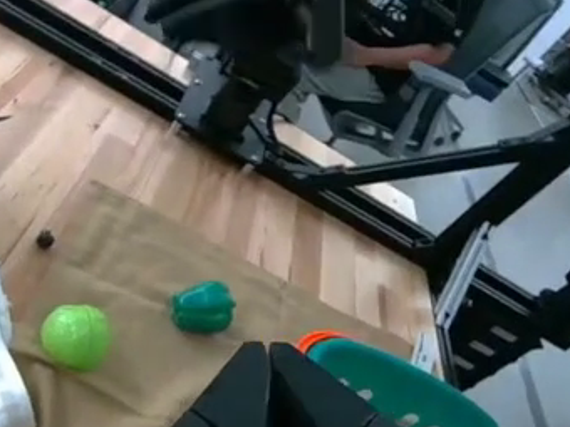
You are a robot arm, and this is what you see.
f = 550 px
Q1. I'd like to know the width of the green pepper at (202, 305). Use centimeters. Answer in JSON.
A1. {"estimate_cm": 5.5}

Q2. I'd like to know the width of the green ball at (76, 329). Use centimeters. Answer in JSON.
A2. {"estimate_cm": 4.9}

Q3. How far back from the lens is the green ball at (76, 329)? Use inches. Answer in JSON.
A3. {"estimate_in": 15.6}

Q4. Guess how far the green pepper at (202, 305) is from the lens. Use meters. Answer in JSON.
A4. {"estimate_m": 0.481}

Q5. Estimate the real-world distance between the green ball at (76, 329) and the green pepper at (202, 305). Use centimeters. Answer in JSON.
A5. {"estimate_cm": 12.3}

